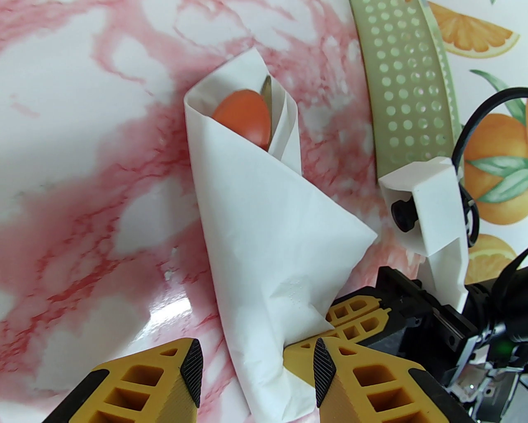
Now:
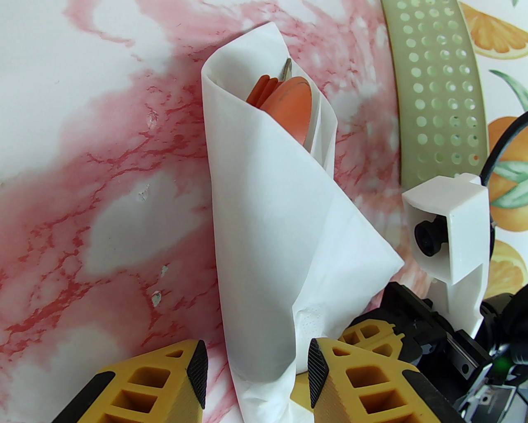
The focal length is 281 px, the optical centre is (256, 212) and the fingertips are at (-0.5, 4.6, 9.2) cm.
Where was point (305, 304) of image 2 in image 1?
[286, 276]
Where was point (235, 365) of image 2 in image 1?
[230, 339]
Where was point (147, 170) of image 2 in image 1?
[160, 176]
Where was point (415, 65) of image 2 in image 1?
[385, 75]
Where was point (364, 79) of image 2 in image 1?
[335, 93]
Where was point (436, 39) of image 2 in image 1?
[404, 49]
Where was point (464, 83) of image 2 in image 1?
[430, 87]
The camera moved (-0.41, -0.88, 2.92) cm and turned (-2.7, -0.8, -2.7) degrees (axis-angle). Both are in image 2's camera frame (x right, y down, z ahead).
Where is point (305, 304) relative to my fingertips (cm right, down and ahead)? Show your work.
Match in image 1: (286, 276)
Lens distortion: small
With the camera's turn undone = (286, 276) rotated by (2.7, 0.8, 2.7) degrees = (287, 264)
Parallax in y = 264 − 304 = -40 px
Pixels from centre = 264 − 212 = 52 px
Depth = (focal length × move down − pixels from centre × move ahead) ÷ parallax = (281 × (-0.88) − 52 × 2.92) ÷ (-40) = (-247.28 − 151.84) ÷ (-40) = -399.12 ÷ (-40) = 10.0 cm
Right of the camera = (x − centre x) × depth ÷ focal length = (305 − 256) × 10.0 ÷ 281 = 1.7 cm
Down from the camera = (y − centre y) × depth ÷ focal length = (304 − 212) × 10.0 ÷ 281 = 3.3 cm
From the fingertips = (right, down, depth) − fingertips = (1.7, 3.3, 10.0) − (-0.5, 4.6, 9.2) = (2.2, -1.3, 0.8) cm
Between the fingers? maybe
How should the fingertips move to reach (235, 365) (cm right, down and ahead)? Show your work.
Match in image 1: (230, 339)
Lens distortion: too large to triangulate
Depth by eye ≈ 9.5 cm
Right of the camera ≈ -0.8 cm
Down from the camera ≈ 5.9 cm
From the fingertips = (right, down, depth) − fingertips = (-0.8, 5.9, 9.5) − (-0.5, 4.6, 9.2) = (-0.3, 1.3, 0.3) cm
Between the fingers? maybe
